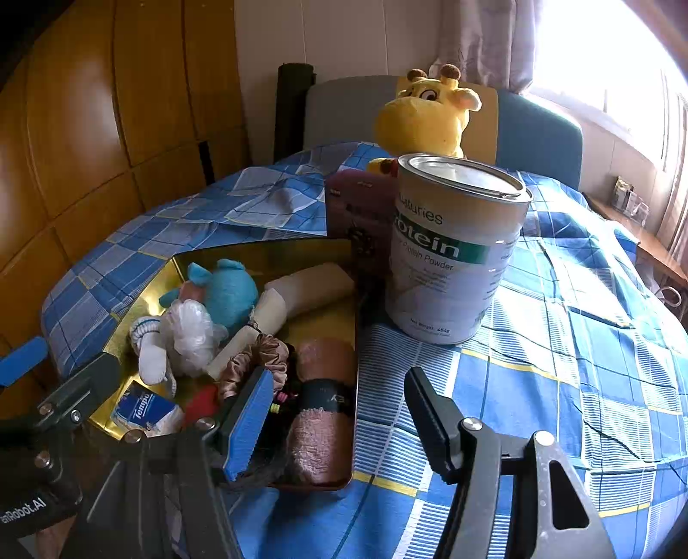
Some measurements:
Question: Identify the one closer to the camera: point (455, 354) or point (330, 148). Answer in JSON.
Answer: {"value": "point (455, 354)"}

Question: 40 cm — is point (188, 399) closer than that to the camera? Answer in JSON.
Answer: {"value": true}

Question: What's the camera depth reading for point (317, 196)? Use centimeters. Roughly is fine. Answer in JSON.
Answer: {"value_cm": 57}

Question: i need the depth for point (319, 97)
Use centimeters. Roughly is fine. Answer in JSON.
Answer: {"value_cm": 83}

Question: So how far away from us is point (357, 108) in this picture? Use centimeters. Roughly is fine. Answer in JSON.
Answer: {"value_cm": 80}

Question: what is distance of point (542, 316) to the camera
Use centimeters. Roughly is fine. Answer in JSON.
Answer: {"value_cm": 28}

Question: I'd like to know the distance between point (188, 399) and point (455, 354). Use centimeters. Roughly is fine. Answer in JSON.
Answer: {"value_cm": 27}

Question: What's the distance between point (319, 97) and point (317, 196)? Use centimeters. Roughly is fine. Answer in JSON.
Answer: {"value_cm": 64}

